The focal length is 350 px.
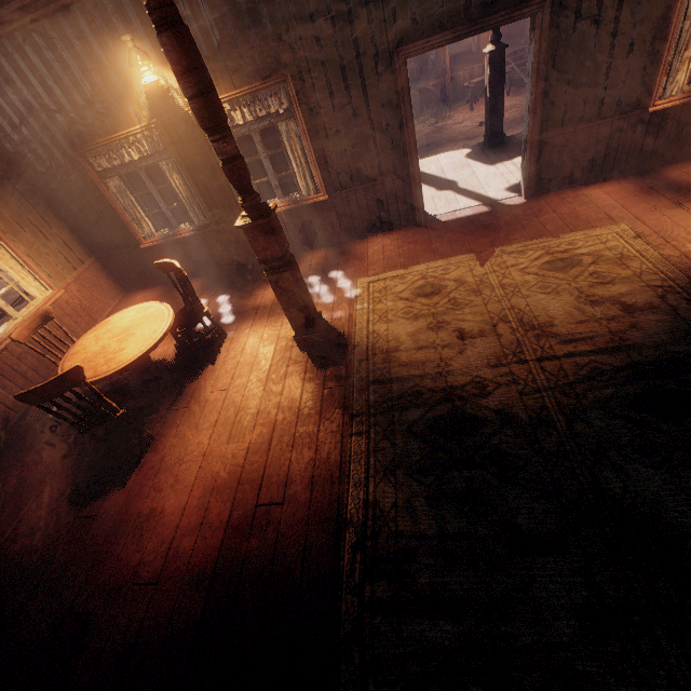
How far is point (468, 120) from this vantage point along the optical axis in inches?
487

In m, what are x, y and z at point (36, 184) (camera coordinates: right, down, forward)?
(-5.11, -2.66, 5.70)

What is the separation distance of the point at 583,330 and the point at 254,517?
137 inches

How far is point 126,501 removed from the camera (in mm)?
3406

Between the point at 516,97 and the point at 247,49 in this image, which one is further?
the point at 516,97

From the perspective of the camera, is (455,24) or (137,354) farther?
(455,24)

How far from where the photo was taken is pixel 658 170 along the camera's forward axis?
500 cm

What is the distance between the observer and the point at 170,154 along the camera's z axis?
525 cm

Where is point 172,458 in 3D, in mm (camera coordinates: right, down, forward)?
(-1826, 1189, 3641)

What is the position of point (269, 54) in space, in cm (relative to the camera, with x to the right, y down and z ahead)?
(-97, -371, 441)

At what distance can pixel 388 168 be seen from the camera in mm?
5289

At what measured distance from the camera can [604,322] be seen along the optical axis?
332 cm

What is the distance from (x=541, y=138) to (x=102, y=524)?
23.2 ft

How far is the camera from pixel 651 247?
12.8 feet

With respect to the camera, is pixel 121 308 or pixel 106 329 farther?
pixel 121 308

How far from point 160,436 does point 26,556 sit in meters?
1.48

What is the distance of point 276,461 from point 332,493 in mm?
667

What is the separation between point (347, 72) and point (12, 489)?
21.3 feet

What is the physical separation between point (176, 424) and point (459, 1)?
5885 millimetres

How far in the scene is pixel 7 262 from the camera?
16.8ft

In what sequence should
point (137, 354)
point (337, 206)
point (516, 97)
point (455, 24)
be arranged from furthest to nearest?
1. point (516, 97)
2. point (337, 206)
3. point (455, 24)
4. point (137, 354)

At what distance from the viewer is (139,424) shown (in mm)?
3766

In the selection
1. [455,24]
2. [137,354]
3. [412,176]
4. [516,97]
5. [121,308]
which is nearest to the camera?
[137,354]
